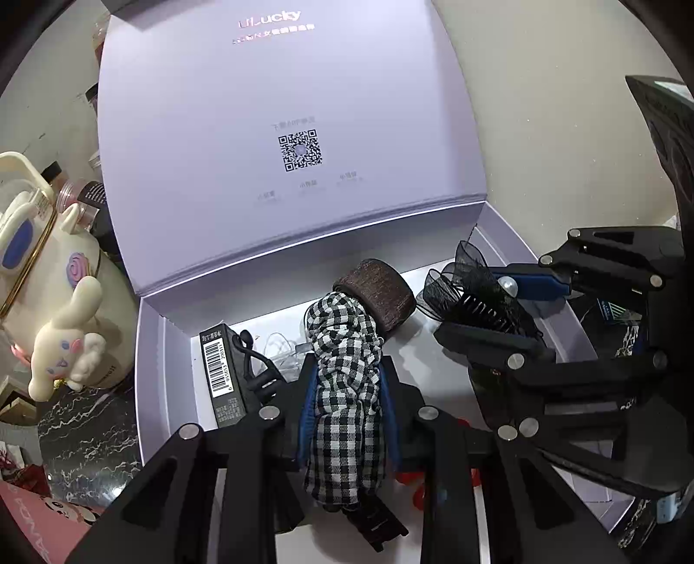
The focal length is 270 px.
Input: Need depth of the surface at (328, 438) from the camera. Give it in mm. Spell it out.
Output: eighty-six millimetres
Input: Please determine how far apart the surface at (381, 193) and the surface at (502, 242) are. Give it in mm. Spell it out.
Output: seventy-nine millimetres
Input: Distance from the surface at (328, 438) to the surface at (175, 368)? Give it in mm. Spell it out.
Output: one hundred six millimetres
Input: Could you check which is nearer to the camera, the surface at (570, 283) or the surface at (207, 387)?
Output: the surface at (570, 283)
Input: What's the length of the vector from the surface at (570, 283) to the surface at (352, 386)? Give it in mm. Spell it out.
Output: one hundred five millimetres
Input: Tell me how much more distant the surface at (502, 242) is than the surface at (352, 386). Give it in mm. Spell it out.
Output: thirty-four millimetres
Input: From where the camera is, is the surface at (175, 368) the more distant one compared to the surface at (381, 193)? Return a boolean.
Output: true
